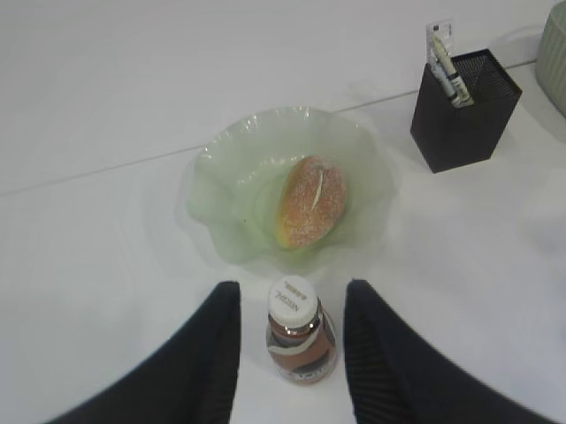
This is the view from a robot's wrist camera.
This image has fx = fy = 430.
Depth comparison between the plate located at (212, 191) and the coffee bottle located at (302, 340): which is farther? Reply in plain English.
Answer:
Comparing how far the plate located at (212, 191) and the coffee bottle located at (302, 340) are from the camera, the farther is the plate.
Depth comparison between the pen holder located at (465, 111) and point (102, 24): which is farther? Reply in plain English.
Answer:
Comparing how far the pen holder located at (465, 111) and point (102, 24) are from the camera, the farther is point (102, 24).
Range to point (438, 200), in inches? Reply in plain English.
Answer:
Point (438, 200) sits 19.4 in from the camera.
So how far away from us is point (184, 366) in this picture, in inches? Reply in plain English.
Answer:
From the lens, point (184, 366) is about 3.0 in away.
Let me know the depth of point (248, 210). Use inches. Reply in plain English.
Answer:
Looking through the camera, point (248, 210) is about 20.0 in away.
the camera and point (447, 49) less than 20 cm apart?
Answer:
nope
